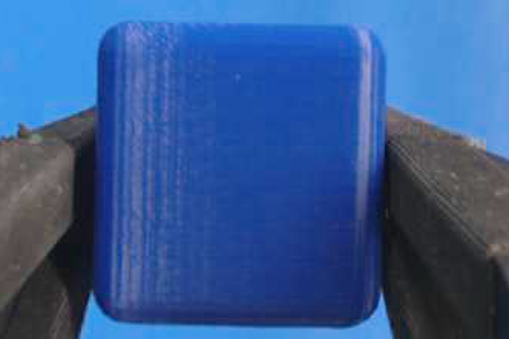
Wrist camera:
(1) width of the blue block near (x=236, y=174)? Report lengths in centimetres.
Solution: 3.8 cm
